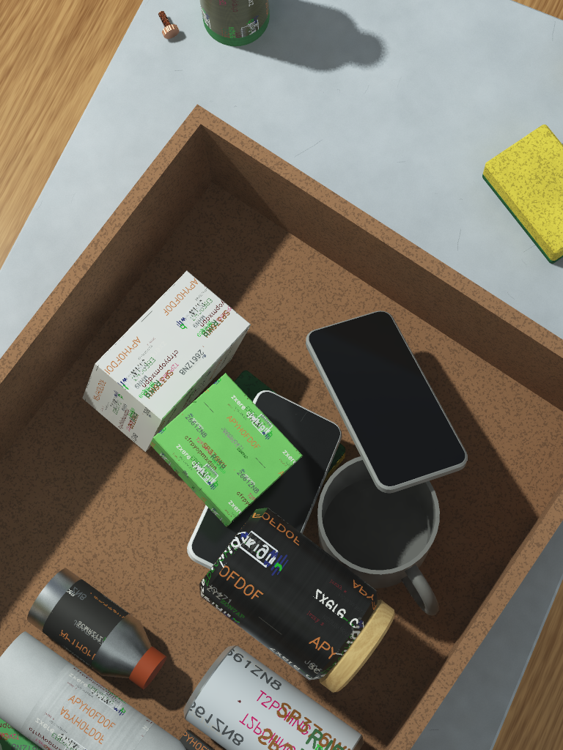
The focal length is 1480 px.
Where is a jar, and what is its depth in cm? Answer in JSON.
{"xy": [297, 600], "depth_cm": 99.5}
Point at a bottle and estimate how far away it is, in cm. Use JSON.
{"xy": [95, 630], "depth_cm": 109.9}
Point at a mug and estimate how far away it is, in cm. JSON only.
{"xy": [380, 530], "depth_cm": 115.7}
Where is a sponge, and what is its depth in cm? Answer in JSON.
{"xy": [532, 187], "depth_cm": 120.4}
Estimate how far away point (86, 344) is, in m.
1.203
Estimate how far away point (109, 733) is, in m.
1.039
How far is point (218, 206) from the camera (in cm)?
123.4
